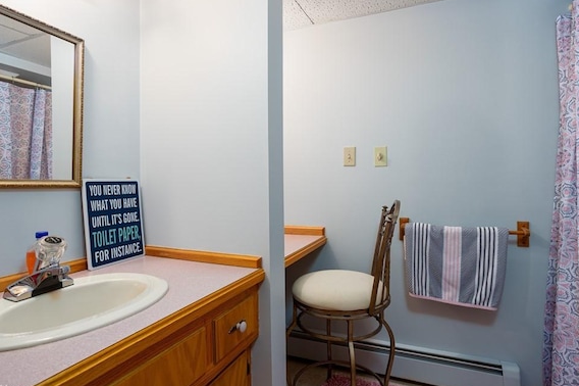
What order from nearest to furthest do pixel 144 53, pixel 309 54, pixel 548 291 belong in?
pixel 144 53, pixel 548 291, pixel 309 54

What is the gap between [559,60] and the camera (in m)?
1.44

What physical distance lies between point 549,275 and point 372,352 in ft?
3.29

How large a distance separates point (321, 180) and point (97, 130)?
48.5 inches

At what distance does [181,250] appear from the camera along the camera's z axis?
1.16 metres

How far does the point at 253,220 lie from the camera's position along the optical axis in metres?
1.05

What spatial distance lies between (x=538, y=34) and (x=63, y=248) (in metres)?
2.24

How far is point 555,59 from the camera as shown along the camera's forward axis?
148 centimetres

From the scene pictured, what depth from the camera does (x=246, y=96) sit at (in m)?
1.04

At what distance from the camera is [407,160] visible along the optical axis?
5.70 feet

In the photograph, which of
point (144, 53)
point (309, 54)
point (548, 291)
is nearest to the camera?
point (144, 53)

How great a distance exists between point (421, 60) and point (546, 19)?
598 millimetres

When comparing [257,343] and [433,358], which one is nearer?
[257,343]

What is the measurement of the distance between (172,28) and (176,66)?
0.51 feet

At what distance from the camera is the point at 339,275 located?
5.18ft

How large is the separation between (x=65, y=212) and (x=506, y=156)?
1.96m

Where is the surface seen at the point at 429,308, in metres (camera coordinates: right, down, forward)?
(0.80, 0.66, 1.73)

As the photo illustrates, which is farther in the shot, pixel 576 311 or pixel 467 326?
pixel 467 326

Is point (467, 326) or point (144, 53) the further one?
point (467, 326)

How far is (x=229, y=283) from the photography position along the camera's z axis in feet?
2.93

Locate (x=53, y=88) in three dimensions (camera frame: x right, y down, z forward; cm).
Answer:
(-74, -33, 95)

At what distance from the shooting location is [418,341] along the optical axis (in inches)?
69.2

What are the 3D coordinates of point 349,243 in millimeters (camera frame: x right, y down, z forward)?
(369, 309, 1875)
